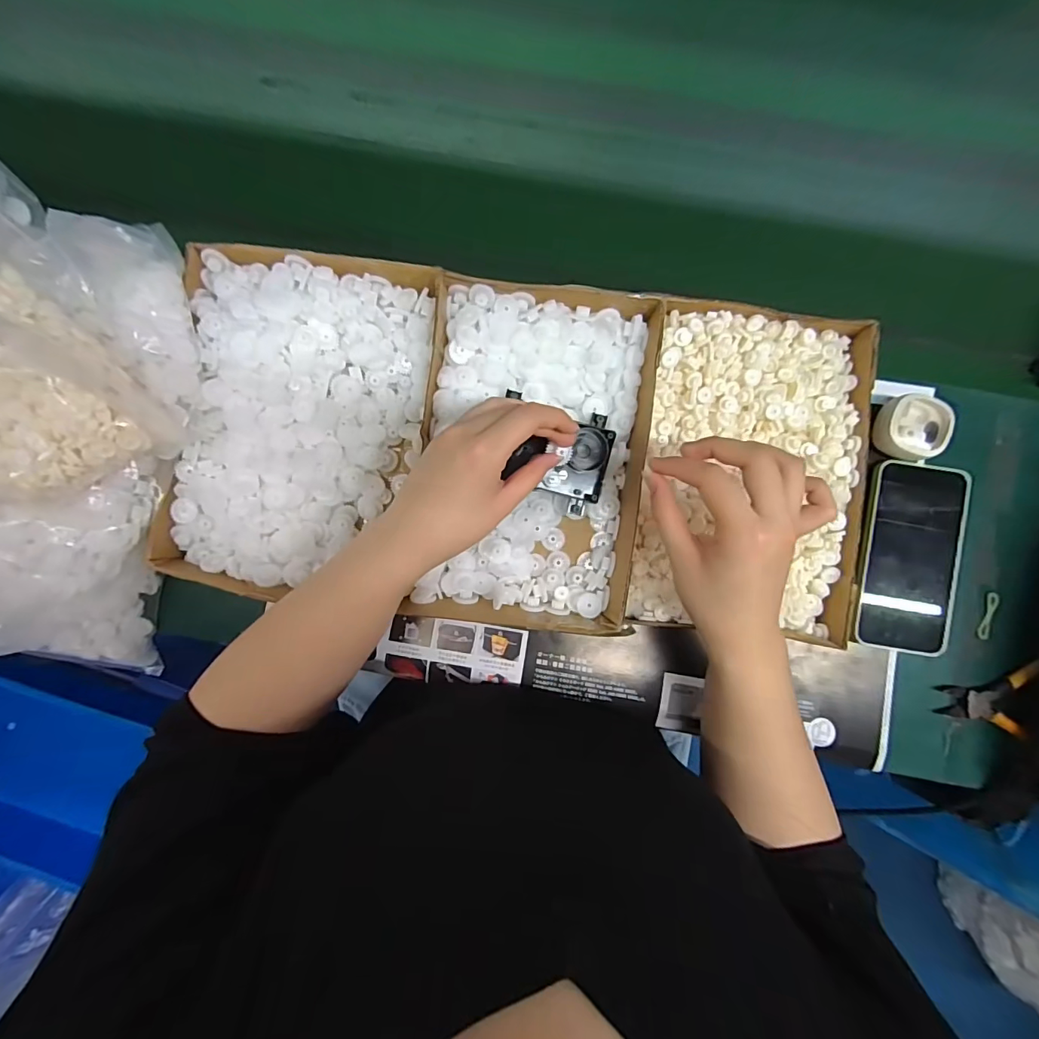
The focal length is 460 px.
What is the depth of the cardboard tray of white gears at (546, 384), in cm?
38.0
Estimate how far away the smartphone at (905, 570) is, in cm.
40.3
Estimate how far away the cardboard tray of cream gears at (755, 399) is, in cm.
38.1
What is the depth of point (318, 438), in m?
0.363
